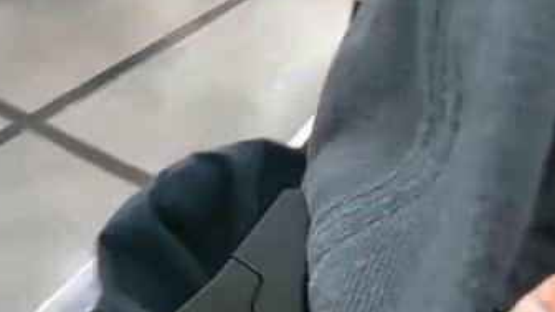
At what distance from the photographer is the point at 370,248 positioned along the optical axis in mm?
77

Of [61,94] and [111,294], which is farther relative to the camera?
[61,94]

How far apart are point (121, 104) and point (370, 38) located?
2181 mm

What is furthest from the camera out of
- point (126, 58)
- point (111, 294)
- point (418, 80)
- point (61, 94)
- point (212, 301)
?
point (126, 58)

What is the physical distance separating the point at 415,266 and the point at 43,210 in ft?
5.82

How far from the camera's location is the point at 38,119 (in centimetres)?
202.8

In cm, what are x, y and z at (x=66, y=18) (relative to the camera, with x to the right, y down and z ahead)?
(-108.8, -70.9, 270.2)

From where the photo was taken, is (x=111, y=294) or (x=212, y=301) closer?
(x=212, y=301)

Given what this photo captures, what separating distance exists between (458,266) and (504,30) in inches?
1.33

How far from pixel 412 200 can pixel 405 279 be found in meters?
0.01

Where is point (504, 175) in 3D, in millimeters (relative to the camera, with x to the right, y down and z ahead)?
(31, 3, 73)

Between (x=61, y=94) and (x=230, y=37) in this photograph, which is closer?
(x=61, y=94)

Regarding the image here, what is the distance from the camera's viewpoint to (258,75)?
2490 millimetres

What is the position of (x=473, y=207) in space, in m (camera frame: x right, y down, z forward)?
(0.026, 0.007, 0.072)

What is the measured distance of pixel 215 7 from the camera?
3.02 m

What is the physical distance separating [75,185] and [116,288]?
5.350 ft

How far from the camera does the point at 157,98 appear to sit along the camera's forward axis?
7.348ft

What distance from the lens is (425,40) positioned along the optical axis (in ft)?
0.28

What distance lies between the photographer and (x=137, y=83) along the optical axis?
230.4cm

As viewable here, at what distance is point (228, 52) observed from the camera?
2633mm

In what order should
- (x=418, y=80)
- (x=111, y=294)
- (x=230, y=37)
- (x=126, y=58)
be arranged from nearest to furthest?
(x=418, y=80) < (x=111, y=294) < (x=126, y=58) < (x=230, y=37)

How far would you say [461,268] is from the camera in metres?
0.07

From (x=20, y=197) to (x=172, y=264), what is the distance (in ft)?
5.32
